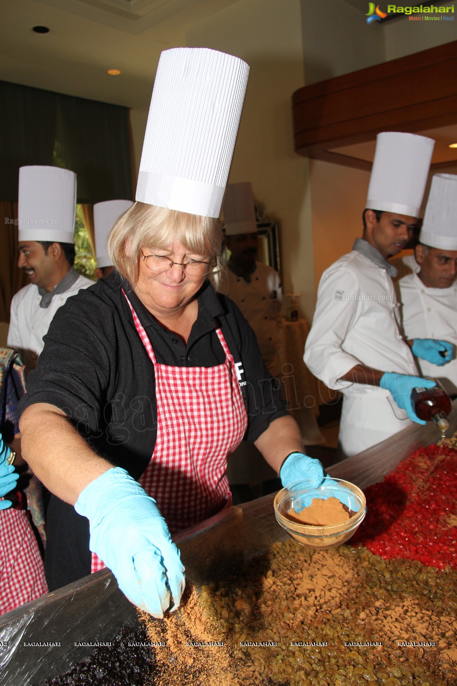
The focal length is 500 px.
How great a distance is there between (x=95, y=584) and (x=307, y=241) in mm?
3855

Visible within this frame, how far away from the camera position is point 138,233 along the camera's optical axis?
1112 millimetres

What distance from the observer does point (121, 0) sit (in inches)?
155

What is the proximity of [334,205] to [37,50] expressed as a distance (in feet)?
10.4

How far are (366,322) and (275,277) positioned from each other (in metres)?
2.03

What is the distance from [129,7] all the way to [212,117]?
3745mm

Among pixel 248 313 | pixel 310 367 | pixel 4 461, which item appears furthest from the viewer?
pixel 248 313

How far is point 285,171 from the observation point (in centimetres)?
438

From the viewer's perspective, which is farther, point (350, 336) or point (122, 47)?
point (122, 47)

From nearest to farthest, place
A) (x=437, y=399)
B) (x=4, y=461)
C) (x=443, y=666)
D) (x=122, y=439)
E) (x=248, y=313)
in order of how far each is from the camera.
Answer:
(x=443, y=666) < (x=122, y=439) < (x=4, y=461) < (x=437, y=399) < (x=248, y=313)

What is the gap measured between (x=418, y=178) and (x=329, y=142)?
1643mm

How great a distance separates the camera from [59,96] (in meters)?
5.92

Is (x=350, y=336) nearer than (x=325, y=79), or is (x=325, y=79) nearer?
(x=350, y=336)

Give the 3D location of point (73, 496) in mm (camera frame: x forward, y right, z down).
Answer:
(823, -256, 252)

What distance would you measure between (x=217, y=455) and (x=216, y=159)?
0.74 metres

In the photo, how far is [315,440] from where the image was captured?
14.2 feet

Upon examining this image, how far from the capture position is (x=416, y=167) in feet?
8.09

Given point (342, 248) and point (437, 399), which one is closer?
point (437, 399)

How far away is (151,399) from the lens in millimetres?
1164

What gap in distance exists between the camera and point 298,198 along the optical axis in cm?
434

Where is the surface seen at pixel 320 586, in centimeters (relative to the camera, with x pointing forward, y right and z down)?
(110, 20, 54)

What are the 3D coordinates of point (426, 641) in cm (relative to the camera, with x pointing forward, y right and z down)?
(95, 38, 57)

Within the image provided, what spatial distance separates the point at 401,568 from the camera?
45.9 inches
